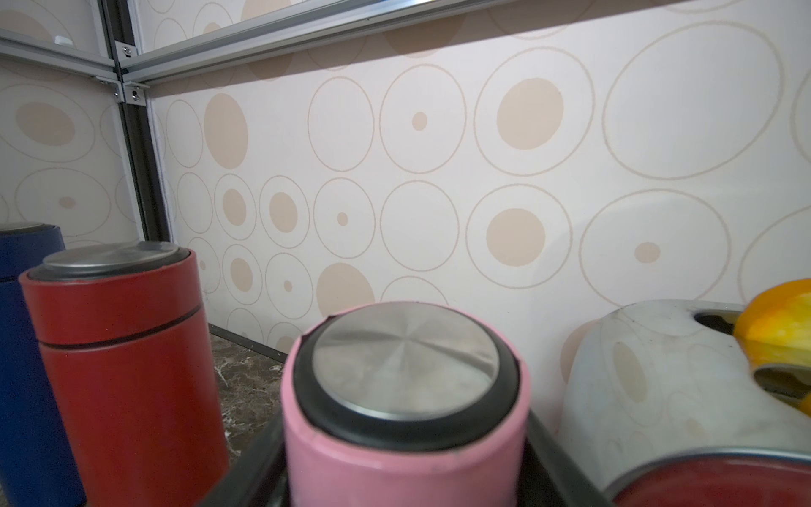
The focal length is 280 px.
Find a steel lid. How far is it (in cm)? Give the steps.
Position in the image: (404, 360)
Edge pixels: (312, 361), (499, 361)
Size in pixels = 499 - 312 = 187 px
Actual size: about 4.7 cm
Distance from the camera = focal length * actual size / size in pixels = 280 * 4.7 / 187 = 7.0 cm
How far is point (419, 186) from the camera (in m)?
0.333
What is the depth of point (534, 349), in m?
0.314
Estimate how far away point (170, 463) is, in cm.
15.4
